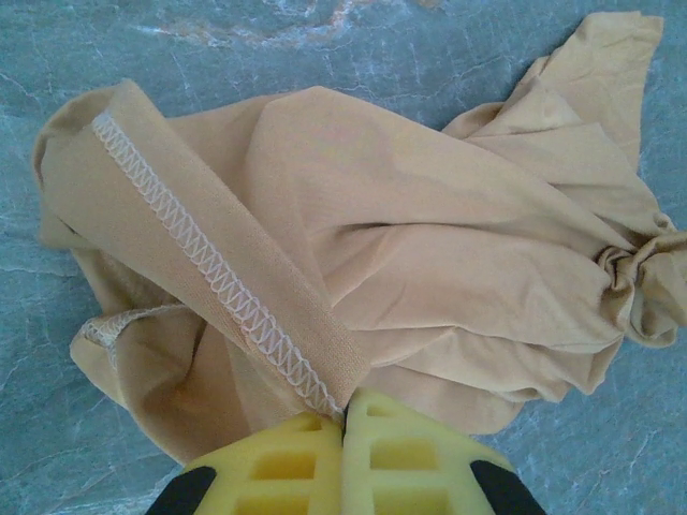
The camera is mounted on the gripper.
Quick one: depth of pixel (684,362)? Answer in inches. Reply in plain English.
The depth of pixel (684,362) is 15.9 inches.

Which of pixel (574,108) and pixel (507,339) is at the greater distance from the camera? Reply in plain English.
Comparing pixel (507,339) and pixel (574,108), the more distant object is pixel (574,108).

Let me know the depth of pixel (512,49). Answer in inches. Reply in plain English.
Looking through the camera, pixel (512,49) is about 10.9 inches away.

